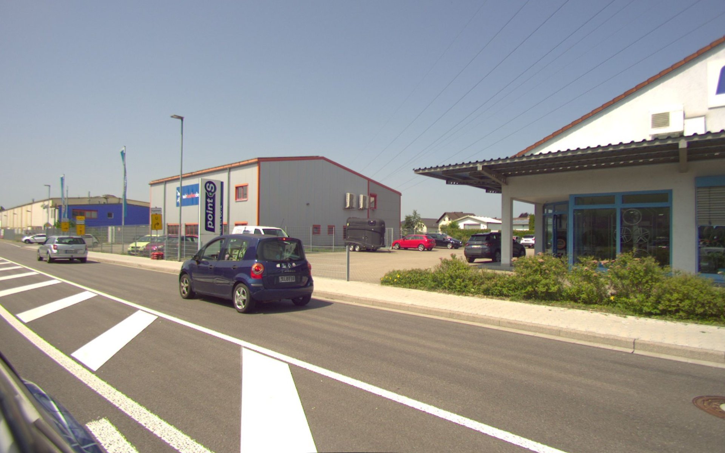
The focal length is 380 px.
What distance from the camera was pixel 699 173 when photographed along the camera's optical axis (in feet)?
35.9

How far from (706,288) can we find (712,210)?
5.96 meters

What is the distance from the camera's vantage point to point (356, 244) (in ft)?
103

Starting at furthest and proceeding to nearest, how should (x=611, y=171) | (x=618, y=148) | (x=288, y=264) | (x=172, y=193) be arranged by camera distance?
(x=172, y=193), (x=611, y=171), (x=618, y=148), (x=288, y=264)

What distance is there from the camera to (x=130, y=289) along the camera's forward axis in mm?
10642

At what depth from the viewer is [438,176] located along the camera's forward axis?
51.9ft

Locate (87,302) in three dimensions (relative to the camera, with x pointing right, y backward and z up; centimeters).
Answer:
(-595, -832, -166)

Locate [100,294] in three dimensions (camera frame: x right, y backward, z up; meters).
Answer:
(-6.44, -9.46, -1.70)

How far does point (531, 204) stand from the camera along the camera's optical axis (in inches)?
681

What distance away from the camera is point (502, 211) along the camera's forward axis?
14598 millimetres

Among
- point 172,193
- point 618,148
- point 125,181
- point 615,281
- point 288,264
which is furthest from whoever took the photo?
point 172,193

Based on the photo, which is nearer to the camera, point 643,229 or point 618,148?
point 618,148

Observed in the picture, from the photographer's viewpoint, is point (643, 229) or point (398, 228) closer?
point (643, 229)

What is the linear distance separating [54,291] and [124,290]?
62.8 inches

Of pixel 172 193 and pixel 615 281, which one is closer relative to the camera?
pixel 615 281

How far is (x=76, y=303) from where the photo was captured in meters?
8.58

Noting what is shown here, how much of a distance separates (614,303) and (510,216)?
7075 millimetres

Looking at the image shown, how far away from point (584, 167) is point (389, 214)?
3115cm

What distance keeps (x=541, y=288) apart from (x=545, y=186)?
6.62 meters

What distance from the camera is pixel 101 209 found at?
247ft

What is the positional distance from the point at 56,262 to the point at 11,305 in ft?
45.7

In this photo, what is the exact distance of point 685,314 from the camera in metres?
6.75

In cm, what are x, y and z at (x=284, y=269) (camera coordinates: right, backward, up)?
(-127, -659, -75)
